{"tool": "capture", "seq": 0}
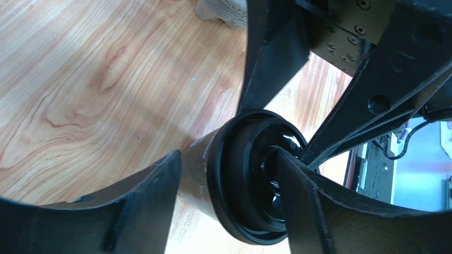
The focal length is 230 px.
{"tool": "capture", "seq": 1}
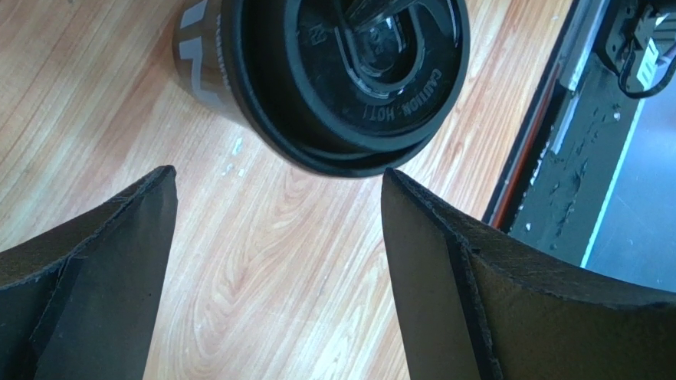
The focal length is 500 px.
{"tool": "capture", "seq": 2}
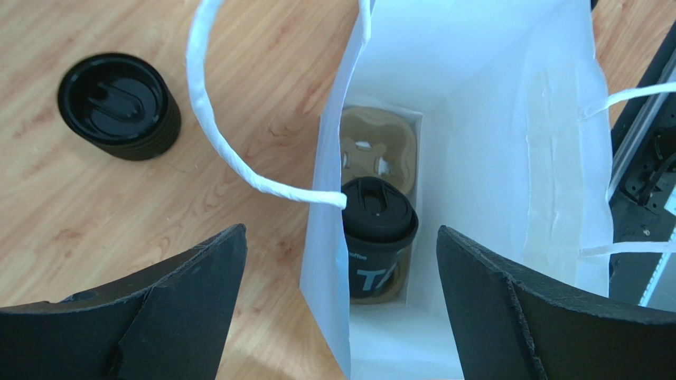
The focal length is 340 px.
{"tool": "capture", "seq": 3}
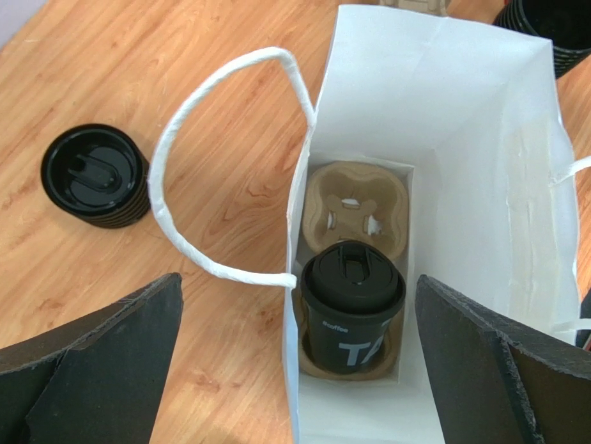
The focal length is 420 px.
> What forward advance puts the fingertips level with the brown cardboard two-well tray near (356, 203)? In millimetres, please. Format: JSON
{"answer_mm": 244}
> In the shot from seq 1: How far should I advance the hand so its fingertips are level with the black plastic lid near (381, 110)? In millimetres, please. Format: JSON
{"answer_mm": 17}
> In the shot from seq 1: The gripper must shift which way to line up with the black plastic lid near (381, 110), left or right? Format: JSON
{"answer": "right"}
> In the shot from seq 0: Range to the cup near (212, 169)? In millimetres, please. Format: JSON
{"answer_mm": 132}
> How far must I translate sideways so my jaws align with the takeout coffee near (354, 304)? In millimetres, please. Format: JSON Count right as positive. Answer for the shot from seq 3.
{"right_mm": 43}
